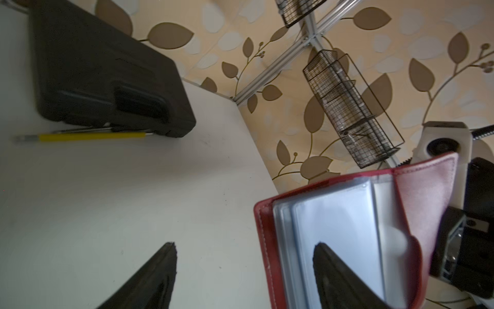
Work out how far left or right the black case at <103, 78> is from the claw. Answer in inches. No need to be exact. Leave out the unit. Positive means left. +8
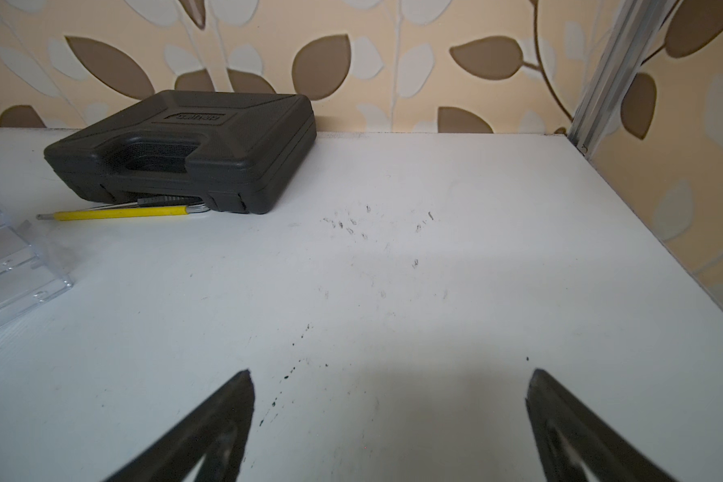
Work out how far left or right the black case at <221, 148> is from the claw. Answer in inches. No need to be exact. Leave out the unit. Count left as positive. +7
